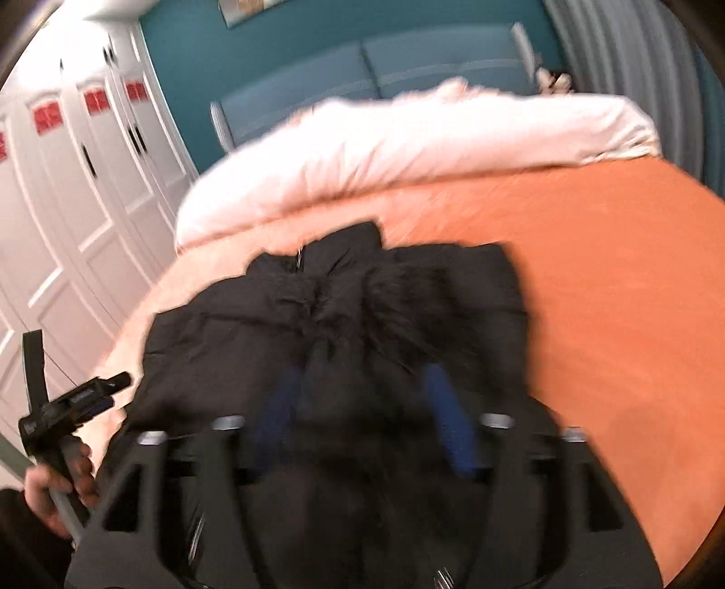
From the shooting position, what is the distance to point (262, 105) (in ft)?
4.26

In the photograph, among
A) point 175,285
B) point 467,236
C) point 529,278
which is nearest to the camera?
point 529,278

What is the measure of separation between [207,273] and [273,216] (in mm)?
264

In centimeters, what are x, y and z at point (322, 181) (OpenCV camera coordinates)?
(-9.6, -30.0, 68.2)

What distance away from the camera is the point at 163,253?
1408 mm

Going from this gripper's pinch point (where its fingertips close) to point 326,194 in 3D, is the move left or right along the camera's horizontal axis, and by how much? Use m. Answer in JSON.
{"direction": "left", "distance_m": 0.091}

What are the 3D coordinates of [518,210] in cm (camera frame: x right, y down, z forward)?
(27.3, -14.8, 40.9)

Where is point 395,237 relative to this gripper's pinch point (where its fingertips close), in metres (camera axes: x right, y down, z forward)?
(0.058, -0.135, 0.328)

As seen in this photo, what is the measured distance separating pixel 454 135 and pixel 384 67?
1070mm

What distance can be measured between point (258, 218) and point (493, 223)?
25.91 inches

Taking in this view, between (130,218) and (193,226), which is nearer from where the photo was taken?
(193,226)

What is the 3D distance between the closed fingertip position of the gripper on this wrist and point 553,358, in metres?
0.19

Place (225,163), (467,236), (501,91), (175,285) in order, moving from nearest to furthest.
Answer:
(467,236)
(175,285)
(225,163)
(501,91)

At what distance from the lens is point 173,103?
1331mm

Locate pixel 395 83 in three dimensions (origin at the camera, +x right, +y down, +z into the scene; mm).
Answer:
(191, -1144, 1172)

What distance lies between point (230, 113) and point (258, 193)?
113.9 centimetres

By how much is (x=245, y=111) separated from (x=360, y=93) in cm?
69.8

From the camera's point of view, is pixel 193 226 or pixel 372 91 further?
pixel 372 91

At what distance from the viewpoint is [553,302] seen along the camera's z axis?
250mm

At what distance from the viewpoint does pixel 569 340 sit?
210 mm

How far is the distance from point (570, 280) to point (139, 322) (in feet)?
2.94

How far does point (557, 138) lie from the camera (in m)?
0.48

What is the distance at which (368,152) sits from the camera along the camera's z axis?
611 mm

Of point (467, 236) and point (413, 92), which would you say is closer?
point (467, 236)

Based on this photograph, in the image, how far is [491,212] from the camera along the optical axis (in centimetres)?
43.0

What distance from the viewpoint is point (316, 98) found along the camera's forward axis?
4.149 feet

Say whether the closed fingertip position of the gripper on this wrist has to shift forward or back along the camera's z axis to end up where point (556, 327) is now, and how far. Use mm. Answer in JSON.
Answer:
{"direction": "forward", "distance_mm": 98}
